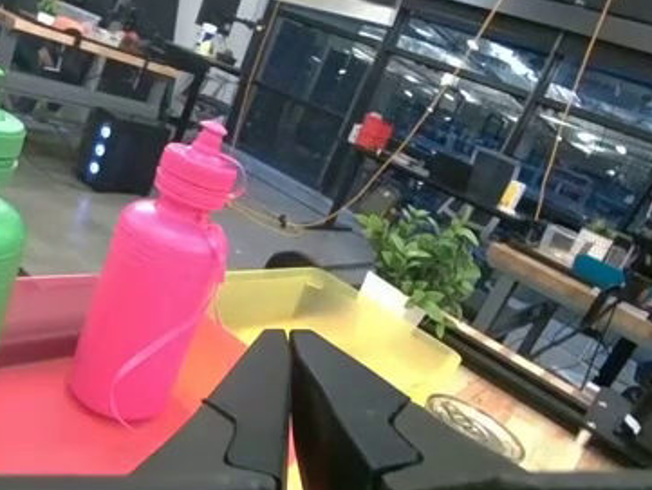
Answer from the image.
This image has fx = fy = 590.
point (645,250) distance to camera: 75 in
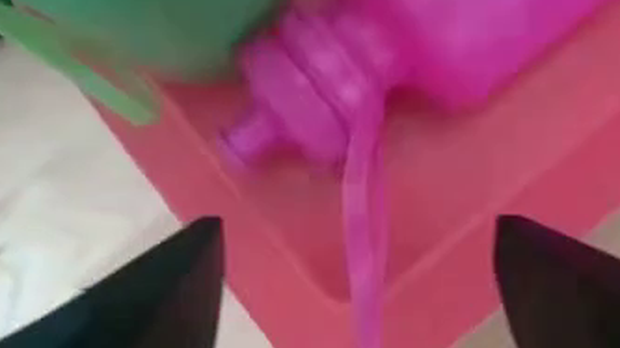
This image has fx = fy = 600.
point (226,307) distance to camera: 9 in
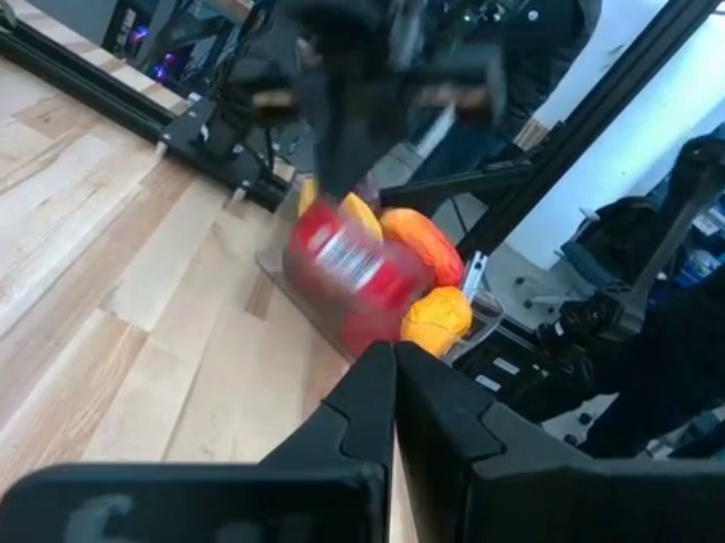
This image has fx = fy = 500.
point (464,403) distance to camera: 3 in
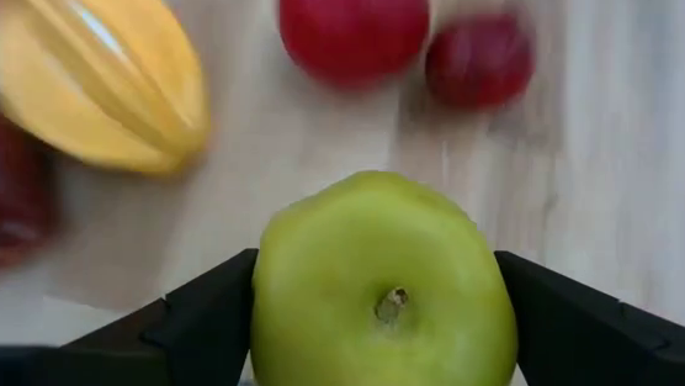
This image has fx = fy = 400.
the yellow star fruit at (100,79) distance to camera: 6 in
